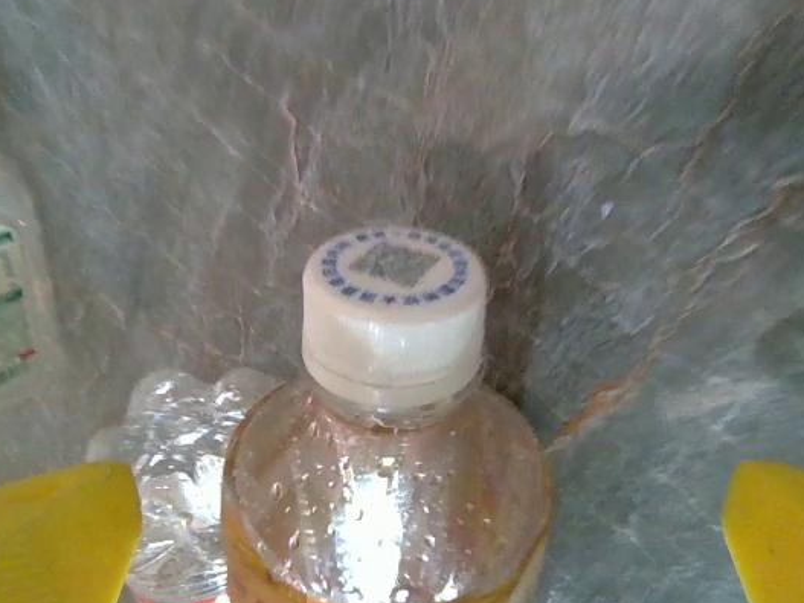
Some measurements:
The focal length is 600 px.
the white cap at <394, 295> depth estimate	3.5in
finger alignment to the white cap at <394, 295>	Left 0.2in, up 1.2in
